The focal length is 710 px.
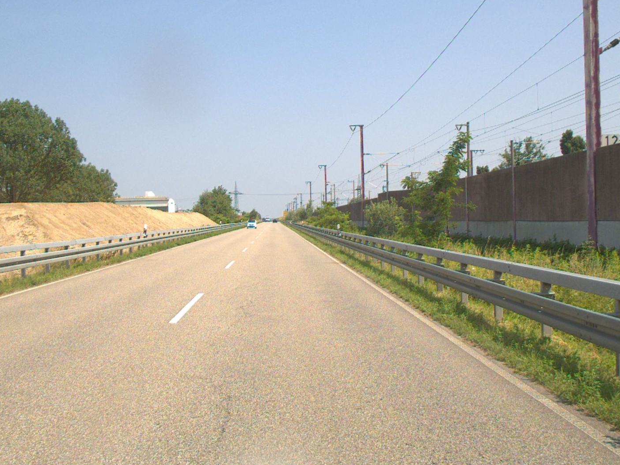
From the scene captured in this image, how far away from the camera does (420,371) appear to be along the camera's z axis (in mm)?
7428

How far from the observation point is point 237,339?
9.16m

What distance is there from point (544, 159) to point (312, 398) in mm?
23187

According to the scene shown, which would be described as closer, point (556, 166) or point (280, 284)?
point (280, 284)

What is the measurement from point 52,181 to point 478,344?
61395mm

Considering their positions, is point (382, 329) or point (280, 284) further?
point (280, 284)

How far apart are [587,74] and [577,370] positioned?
18971 millimetres

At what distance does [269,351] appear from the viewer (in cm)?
840

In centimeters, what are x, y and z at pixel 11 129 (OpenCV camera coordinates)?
(-2439, -802, 5737)

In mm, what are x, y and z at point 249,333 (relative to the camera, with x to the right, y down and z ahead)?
(-832, 1306, 9726)

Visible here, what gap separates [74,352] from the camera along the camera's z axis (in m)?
8.16

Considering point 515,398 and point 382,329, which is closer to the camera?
point 515,398

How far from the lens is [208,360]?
7.76m

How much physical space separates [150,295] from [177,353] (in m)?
6.37

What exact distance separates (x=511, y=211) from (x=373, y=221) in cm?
1052

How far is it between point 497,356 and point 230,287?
8604mm

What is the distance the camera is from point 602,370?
23.3 feet

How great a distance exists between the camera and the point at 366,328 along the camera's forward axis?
10184 millimetres

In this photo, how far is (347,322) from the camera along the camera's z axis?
432 inches

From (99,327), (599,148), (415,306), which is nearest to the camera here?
(99,327)

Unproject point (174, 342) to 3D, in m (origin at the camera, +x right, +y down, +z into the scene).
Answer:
(-1.69, 1.31, 8.87)

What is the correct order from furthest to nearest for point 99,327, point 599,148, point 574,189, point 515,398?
point 574,189 → point 599,148 → point 99,327 → point 515,398

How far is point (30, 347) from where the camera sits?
8452 millimetres
